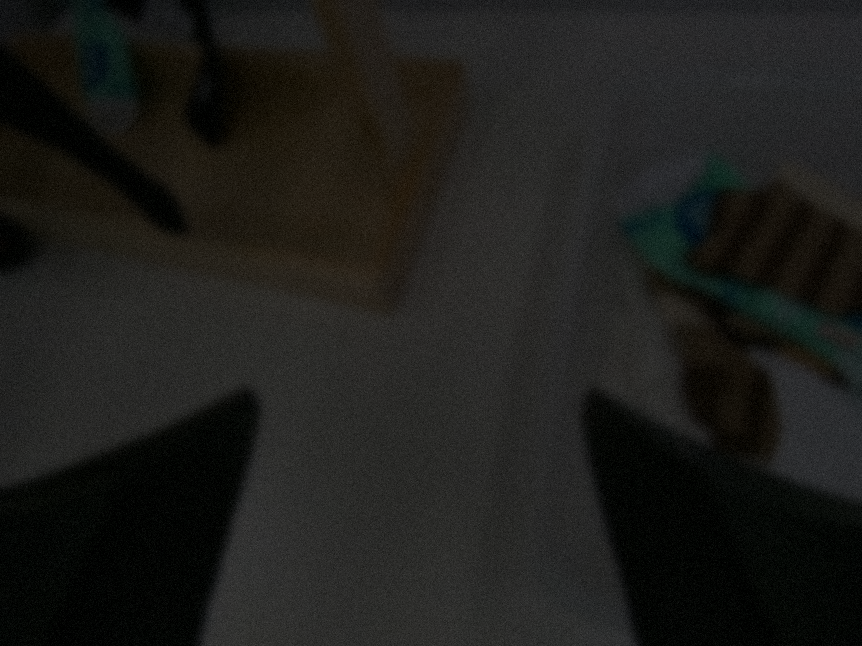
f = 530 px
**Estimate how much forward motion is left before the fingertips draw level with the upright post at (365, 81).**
26.2 cm.

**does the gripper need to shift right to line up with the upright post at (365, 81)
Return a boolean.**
False

